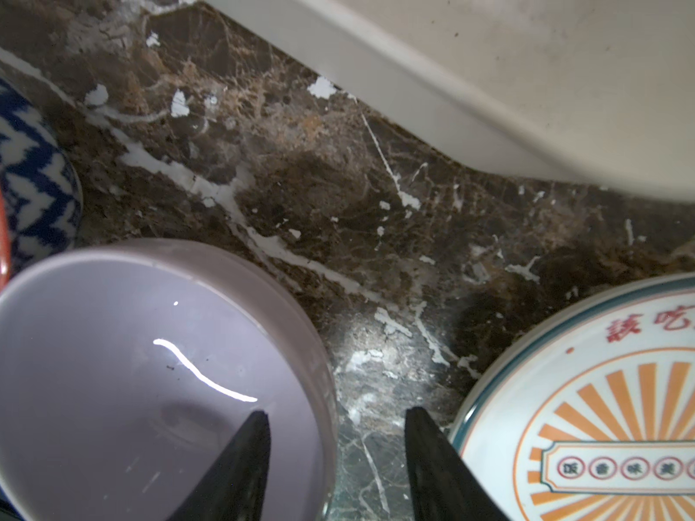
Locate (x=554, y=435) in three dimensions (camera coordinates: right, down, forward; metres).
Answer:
(0.090, 0.072, 0.130)

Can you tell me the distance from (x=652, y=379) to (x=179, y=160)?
0.218 meters

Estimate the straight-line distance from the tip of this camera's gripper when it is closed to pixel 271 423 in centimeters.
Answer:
4.7

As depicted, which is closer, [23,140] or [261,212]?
[23,140]

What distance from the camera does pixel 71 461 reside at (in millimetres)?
103

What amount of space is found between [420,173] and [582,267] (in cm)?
7.8

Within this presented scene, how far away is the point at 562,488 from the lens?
0.136 meters

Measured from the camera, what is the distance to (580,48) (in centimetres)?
10.9

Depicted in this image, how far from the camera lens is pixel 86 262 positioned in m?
0.076

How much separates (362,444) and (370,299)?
0.076m

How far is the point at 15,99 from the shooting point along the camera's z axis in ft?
0.299

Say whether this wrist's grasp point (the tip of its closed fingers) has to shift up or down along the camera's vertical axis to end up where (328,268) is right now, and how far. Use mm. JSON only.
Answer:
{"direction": "up", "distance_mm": 46}

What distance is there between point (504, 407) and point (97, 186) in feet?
0.671

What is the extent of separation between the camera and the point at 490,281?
0.130 m

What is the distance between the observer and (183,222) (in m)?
0.135

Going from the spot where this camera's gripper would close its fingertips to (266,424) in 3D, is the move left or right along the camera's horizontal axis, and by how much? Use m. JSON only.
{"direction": "left", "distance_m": 0.021}

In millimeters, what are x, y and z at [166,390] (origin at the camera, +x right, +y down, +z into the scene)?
(-80, 54, 127)

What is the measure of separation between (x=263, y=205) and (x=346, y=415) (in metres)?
0.107

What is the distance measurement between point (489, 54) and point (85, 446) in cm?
20.6

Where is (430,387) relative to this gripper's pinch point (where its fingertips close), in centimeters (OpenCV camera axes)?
(4.4, 0.8, 4.9)

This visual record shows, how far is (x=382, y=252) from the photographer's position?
13.1cm

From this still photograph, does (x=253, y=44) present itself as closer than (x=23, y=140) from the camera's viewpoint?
No

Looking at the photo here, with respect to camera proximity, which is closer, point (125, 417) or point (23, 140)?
point (23, 140)

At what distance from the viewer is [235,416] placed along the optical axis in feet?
0.434

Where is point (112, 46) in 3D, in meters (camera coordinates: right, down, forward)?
(-0.100, -0.086, 0.121)
